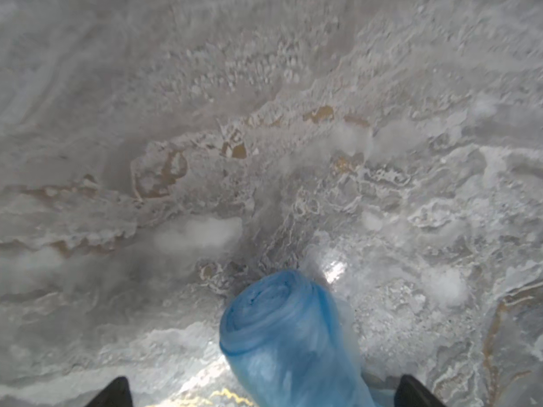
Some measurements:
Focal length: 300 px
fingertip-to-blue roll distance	14 mm
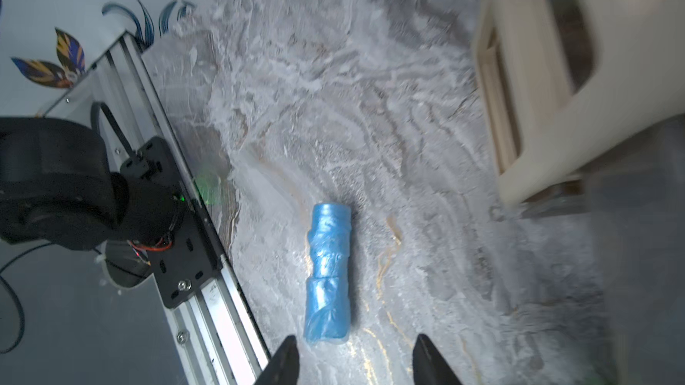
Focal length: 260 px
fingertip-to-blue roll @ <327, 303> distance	128 mm
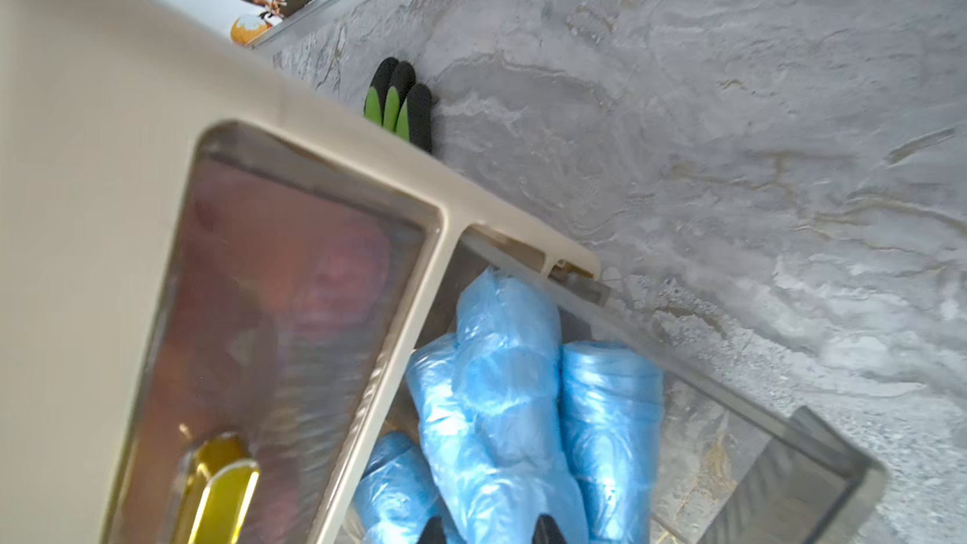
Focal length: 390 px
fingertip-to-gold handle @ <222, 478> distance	68 mm
